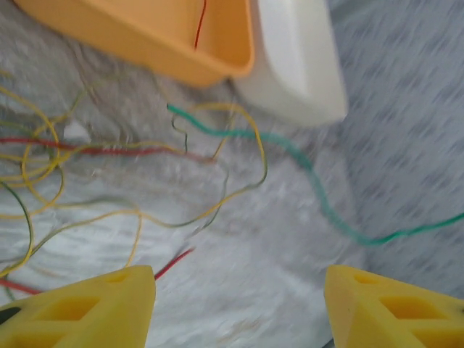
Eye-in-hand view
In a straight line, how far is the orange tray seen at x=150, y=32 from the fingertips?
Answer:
214 millimeters in a straight line.
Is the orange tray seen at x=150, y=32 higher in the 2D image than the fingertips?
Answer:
Yes.
